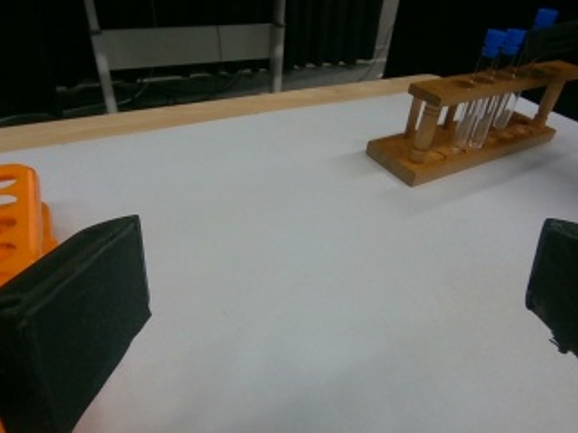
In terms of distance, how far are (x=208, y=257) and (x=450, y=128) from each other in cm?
30.5

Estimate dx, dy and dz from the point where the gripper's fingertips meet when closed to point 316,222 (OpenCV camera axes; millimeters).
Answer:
(9, -3, 194)

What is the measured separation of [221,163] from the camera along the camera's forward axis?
365mm

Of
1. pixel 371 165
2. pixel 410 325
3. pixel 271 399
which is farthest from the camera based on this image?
pixel 371 165

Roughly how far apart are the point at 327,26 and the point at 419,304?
2.442 metres

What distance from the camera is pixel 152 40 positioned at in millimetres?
1601

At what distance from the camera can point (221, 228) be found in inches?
11.56

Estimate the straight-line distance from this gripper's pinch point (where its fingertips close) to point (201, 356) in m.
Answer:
0.131

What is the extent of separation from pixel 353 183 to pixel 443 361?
181 mm

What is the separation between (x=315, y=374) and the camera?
8.10 inches

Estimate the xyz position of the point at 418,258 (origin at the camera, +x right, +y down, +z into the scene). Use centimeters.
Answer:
(9.4, 3.1, 28.2)

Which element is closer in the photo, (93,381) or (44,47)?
(93,381)

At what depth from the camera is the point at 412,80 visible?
65.9 cm

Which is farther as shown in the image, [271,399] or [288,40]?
[288,40]

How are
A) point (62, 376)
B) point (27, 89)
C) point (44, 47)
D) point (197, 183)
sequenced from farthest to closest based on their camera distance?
1. point (27, 89)
2. point (44, 47)
3. point (197, 183)
4. point (62, 376)

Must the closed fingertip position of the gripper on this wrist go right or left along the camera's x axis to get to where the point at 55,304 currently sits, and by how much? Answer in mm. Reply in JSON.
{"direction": "left", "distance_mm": 49}

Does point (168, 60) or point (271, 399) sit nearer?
point (271, 399)

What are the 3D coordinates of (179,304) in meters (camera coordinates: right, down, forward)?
(-0.065, 0.052, 0.236)

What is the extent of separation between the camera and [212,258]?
268 mm

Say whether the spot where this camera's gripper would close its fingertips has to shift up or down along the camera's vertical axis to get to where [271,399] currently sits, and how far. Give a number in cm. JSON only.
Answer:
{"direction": "down", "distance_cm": 8.3}

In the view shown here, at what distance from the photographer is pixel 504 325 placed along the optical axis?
23.9 centimetres

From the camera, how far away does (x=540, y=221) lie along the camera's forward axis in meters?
0.330

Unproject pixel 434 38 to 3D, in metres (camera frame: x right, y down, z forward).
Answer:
(0.501, -0.613, 1.333)

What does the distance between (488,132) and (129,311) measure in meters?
0.448

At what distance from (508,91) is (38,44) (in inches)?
59.88

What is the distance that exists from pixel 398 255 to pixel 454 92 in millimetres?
146

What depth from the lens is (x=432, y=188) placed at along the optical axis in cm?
35.9
